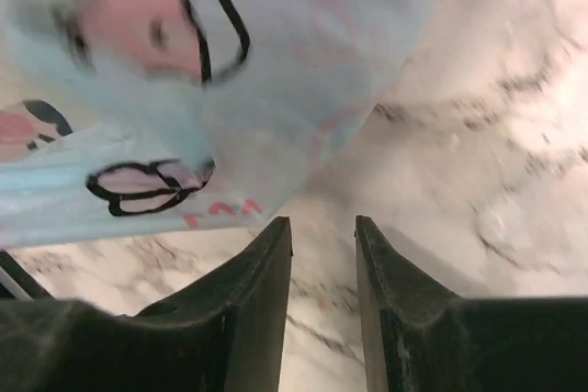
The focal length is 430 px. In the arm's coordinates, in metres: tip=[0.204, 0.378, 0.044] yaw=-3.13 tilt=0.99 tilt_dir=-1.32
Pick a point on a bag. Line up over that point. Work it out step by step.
Bag: pixel (261, 37)
Spot straight below the gripper: (346, 225)
Offset right in the image ≈ 0.006 m, ignoring height (the point only appears left of the landing spot because of the viewpoint)
Offset up in the image ≈ 0.047 m
Image right, in the arm's axes = (cos(yaw), sin(yaw)) = (cos(-3.13), sin(-3.13)) = (-1.000, -0.012)
Image up, in the arm's axes = (-sin(yaw), cos(yaw)) = (0.012, -1.000)
Move = offset right × image right + offset up × image up = 0.006 × (-1.000, -0.012) + 0.047 × (0.012, -1.000) = (-0.005, -0.047) m
Goal = tip + move = (0.204, 0.378) + (-0.005, -0.047) = (0.199, 0.331) m
Distance to move = √((-0.005)² + (-0.047)²) = 0.047 m
Lined up before moving (within 0.02 m)? 0.047 ≥ 0.02, so no
